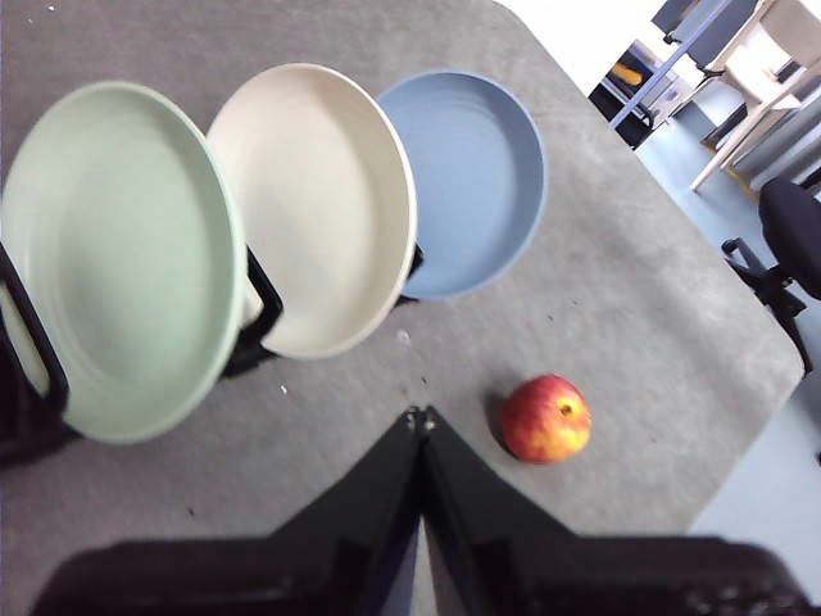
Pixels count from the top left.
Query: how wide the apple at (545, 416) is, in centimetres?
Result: 7.8 centimetres
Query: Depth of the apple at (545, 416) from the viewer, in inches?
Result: 19.1 inches
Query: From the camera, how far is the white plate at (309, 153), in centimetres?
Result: 41.0 centimetres
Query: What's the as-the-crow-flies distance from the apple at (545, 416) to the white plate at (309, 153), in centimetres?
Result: 28.0 centimetres
